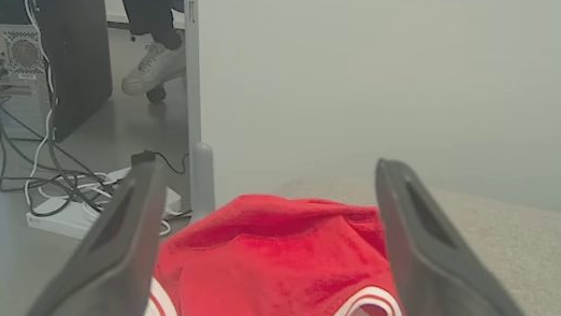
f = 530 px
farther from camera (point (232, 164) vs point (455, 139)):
Point (232, 164).
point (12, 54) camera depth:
1.51 m.
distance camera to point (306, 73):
0.88 m.
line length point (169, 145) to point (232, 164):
0.72 m.
